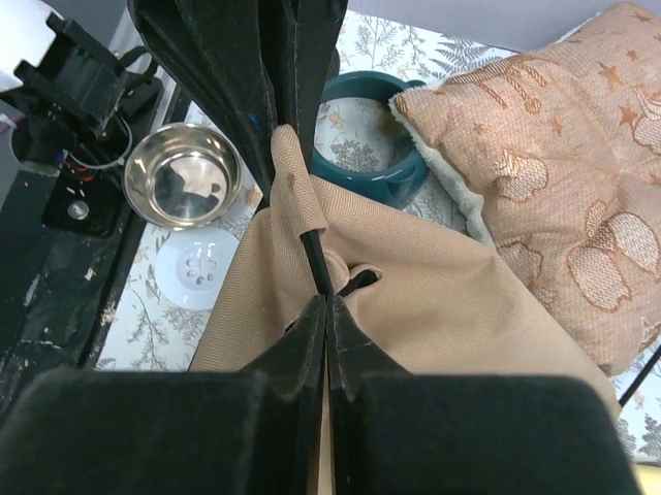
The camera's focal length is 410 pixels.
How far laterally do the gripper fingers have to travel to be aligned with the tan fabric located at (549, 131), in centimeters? Right by 20 cm.
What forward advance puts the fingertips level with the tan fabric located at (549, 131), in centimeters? Approx. 24 cm.
